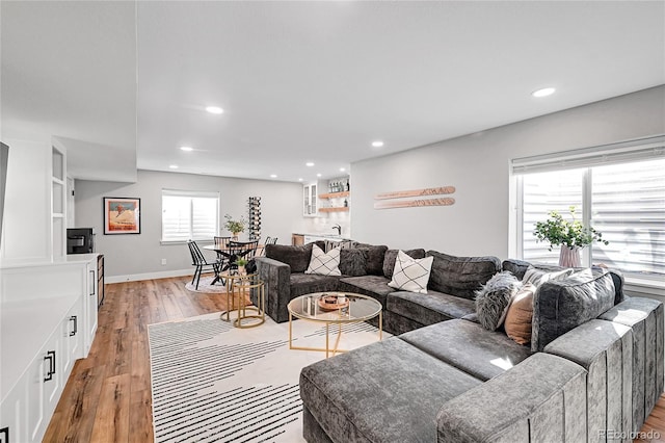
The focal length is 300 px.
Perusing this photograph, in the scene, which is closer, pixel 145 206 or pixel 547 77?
pixel 547 77

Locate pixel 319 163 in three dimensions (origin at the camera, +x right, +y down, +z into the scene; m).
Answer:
(-0.25, -1.09, 5.66)

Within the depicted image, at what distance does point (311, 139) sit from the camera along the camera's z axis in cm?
397

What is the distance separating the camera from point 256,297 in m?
4.34

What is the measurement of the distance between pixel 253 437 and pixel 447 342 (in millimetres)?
1353

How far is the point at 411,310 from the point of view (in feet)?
10.1

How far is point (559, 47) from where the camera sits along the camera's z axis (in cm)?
181

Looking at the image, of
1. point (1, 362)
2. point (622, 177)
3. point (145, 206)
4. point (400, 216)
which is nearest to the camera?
point (1, 362)

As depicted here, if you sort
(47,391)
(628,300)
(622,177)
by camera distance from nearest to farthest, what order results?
(47,391), (628,300), (622,177)

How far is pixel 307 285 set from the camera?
3.93 metres

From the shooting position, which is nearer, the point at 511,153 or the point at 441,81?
the point at 441,81

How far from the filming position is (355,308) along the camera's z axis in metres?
2.89

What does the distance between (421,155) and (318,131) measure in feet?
5.44

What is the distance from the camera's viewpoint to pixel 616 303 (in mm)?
2156

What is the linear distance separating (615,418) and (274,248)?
378 cm

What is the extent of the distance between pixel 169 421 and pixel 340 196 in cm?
529

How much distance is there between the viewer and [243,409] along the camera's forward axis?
2.04 meters

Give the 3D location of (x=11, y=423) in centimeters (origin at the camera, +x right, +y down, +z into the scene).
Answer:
(-131, 83, 122)

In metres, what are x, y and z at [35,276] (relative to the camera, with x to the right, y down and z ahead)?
(-2.38, 0.44, 2.40)

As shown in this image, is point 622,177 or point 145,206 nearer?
point 622,177

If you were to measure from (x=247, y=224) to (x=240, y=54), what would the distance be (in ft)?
20.2

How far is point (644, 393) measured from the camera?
1.84 metres

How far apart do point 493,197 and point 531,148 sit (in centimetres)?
64
